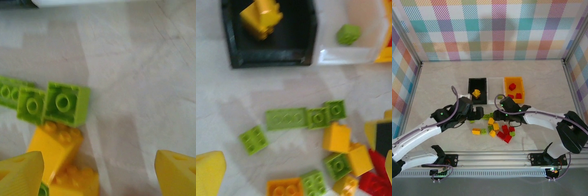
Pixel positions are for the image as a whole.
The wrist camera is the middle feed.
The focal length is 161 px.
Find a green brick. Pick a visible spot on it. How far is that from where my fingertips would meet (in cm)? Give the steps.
Where the fingertips would meet: pixel (305, 159), depth ≈ 9.3 cm
Green brick: pixel (348, 33), depth ≈ 28.3 cm
Ahead = object depth − fingertip depth = 28.3 − 9.3 = 19.0 cm
Right of the fingertips ≈ 7.8 cm
Down from the fingertips ≈ -15.0 cm
Straight-line distance = √(ahead² + right² + down²) = √(19.0² + 7.8² + (-15.0)²) = 25.4 cm
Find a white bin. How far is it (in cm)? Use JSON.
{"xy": [347, 57], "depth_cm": 26.8}
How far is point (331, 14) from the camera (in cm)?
32.2
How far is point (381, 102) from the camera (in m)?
0.32
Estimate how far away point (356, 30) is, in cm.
28.9
